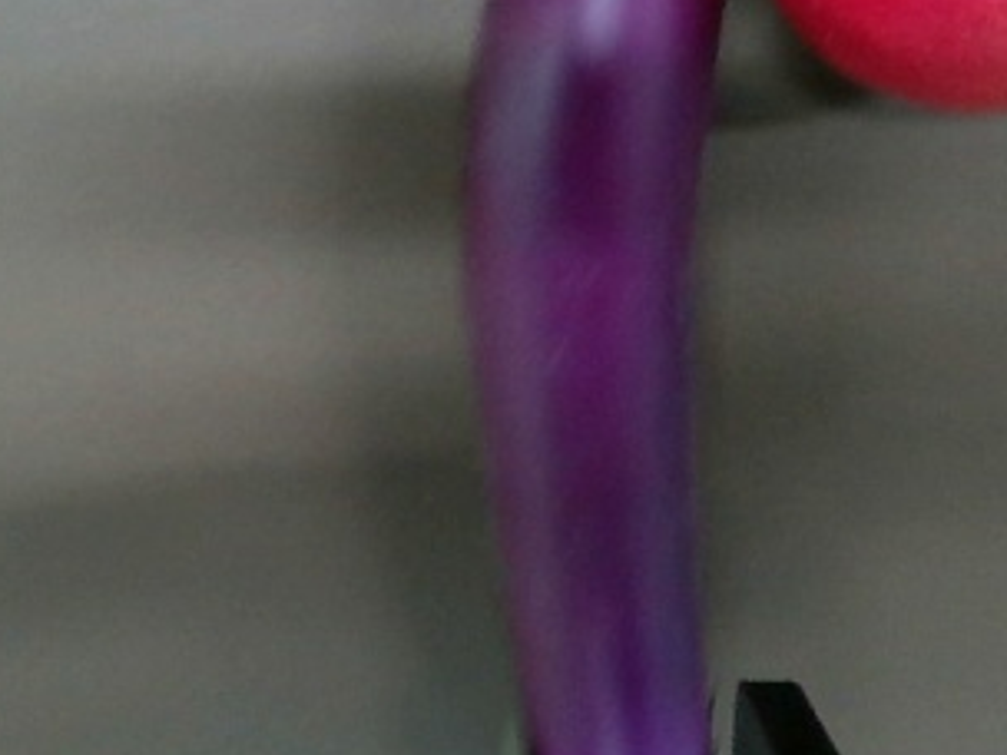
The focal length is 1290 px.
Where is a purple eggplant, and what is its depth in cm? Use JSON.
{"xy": [597, 64], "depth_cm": 20.3}
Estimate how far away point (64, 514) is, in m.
0.26
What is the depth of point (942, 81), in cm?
18.4
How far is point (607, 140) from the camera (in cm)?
20.6
